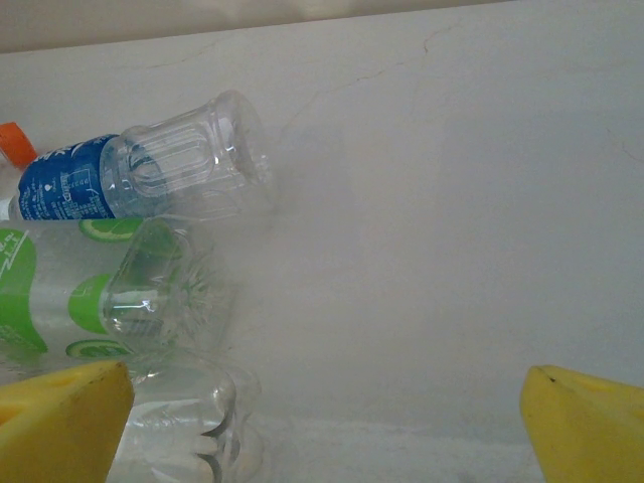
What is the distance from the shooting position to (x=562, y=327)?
16.5 cm

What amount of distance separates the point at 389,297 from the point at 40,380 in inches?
5.53

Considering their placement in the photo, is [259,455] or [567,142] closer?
[259,455]

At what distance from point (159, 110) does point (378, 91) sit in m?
0.184

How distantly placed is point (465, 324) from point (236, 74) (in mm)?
291

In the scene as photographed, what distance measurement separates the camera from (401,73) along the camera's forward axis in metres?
0.309

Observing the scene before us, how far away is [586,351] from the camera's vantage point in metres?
0.158

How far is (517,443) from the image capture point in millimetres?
142

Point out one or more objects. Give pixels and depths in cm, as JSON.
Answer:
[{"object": "blue-labelled bottle", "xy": [150, 176], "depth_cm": 18.7}, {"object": "green-labelled bottle", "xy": [101, 292], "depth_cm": 14.4}]

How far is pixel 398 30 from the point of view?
0.354 meters

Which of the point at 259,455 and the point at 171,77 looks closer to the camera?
the point at 259,455

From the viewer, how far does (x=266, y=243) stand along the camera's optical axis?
0.221 metres

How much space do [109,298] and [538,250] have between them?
0.622 feet

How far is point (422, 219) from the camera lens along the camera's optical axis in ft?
0.701

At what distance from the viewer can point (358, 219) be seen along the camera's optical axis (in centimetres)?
22.1

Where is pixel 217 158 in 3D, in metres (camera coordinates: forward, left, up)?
(0.182, 0.047, 0.038)

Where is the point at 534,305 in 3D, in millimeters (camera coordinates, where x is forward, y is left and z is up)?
(173, -95, -28)
